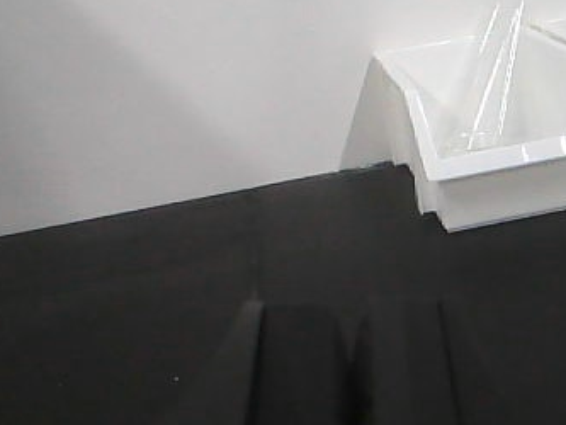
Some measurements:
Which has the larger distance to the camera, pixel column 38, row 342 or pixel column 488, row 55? Pixel column 488, row 55 is further.
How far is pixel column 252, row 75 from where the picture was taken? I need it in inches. 31.9 inches, roughly.
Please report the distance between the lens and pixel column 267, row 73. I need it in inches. About 31.9 inches from the camera.
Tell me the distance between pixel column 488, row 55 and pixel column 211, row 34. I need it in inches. About 10.6 inches, straight-line.
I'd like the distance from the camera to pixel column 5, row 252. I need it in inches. Pixel column 5, row 252 sits about 31.6 inches away.
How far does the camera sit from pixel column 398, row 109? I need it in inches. Around 28.2 inches.
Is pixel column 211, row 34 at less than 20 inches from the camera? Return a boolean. false
